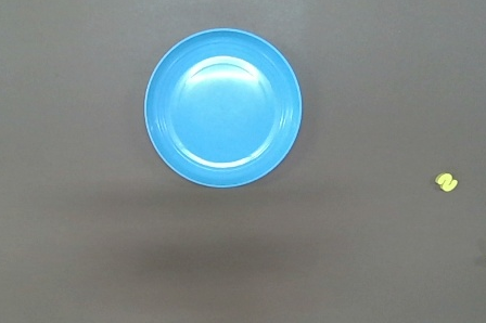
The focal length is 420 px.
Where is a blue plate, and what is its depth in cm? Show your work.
Pixel: (222, 102)
Edges: (222, 29), (222, 186)
Size in the image = 186 - 29 = 157 px
Physical size ≈ 19.6 cm
Distance = focal length * physical size / size in the image = 420 * 19.6 / 157 = 52.4 cm
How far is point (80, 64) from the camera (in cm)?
54.4
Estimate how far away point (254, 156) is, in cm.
55.5
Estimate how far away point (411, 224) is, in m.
0.57
